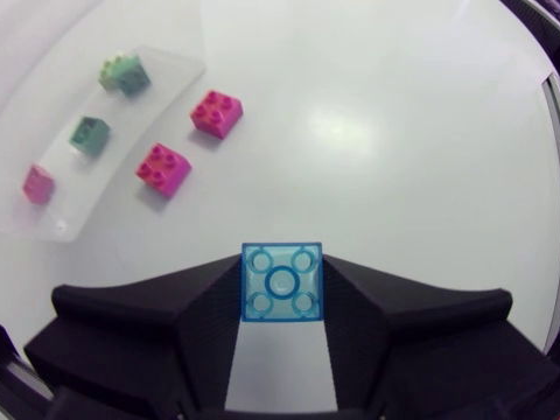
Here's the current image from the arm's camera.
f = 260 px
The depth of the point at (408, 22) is 26.8 cm.
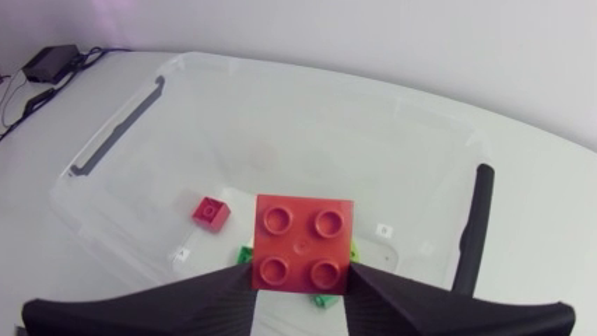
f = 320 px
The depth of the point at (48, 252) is 35.4 cm.
